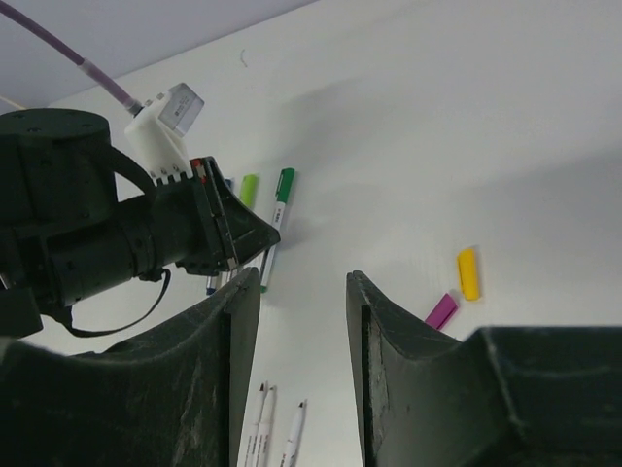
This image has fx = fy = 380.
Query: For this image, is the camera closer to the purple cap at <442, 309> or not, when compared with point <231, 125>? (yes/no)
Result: Yes.
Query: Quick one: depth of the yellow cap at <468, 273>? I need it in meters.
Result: Its depth is about 0.311 meters.
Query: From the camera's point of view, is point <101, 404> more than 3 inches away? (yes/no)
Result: No.
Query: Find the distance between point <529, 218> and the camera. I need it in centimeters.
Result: Somewhere near 31.2 centimeters.
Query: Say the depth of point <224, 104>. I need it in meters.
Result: It's 0.519 meters away.
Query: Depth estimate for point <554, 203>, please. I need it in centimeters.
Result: Point <554, 203> sits about 30.7 centimeters away.
